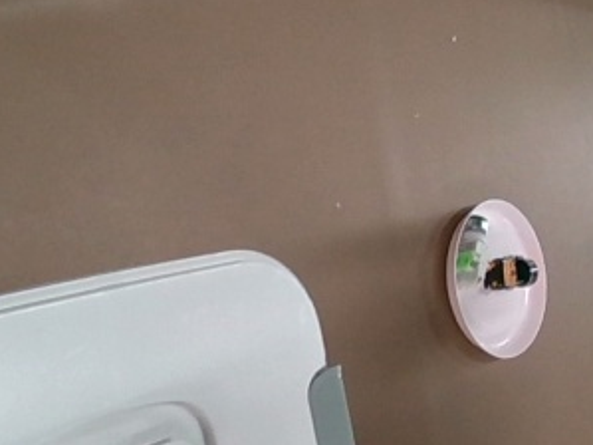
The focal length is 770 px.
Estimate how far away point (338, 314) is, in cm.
73.2
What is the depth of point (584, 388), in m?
1.031
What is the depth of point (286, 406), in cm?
47.8
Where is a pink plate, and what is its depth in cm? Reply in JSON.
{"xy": [498, 322], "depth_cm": 89.5}
